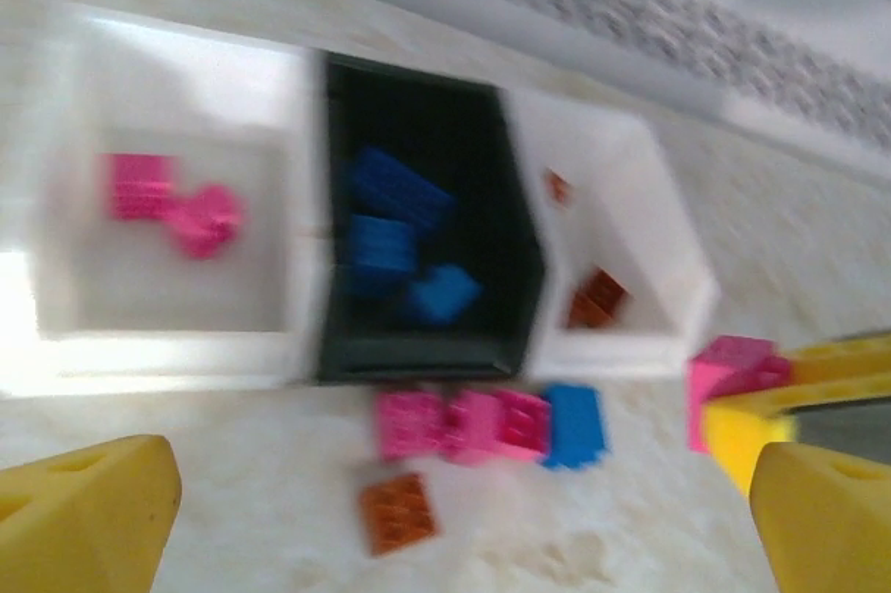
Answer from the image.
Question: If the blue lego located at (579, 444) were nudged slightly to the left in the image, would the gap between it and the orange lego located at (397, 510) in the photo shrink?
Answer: yes

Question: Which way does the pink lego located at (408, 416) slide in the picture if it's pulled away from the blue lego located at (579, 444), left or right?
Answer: left

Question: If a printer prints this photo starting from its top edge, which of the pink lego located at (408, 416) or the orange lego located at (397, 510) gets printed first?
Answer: the pink lego

